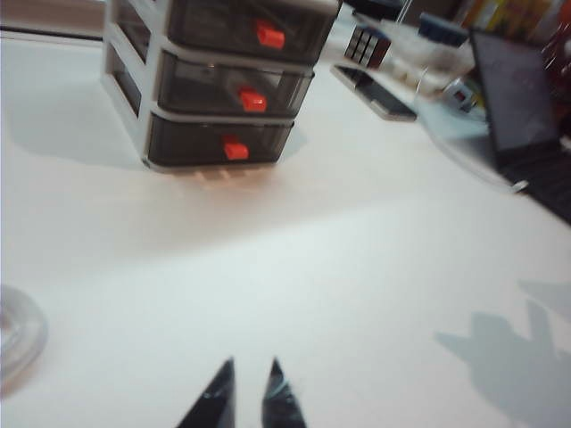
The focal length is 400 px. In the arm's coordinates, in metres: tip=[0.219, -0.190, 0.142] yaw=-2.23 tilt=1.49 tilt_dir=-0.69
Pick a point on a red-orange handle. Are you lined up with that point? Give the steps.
Red-orange handle: at (252, 100)
Spot straight below the gripper: below the image
Gap right in the image ≈ -0.018 m
Gap up in the image ≈ 0.252 m
Image right, in the arm's axes = (cos(yaw), sin(yaw)) = (cos(-2.23), sin(-2.23)) = (-0.612, -0.790)
Image up, in the arm's axes = (-sin(yaw), cos(yaw)) = (0.790, -0.612)
Move = gap right × image right + gap up × image up = -0.018 × (-0.612, -0.790) + 0.252 × (0.790, -0.612) = (0.210, -0.140) m
Target = tip + move = (0.219, -0.190) + (0.210, -0.140) = (0.429, -0.330) m
Length of the move = √(0.210² + (-0.140)²) = 0.252 m
Lined up (within 0.02 m)? 0.252 ≥ 0.02, so no
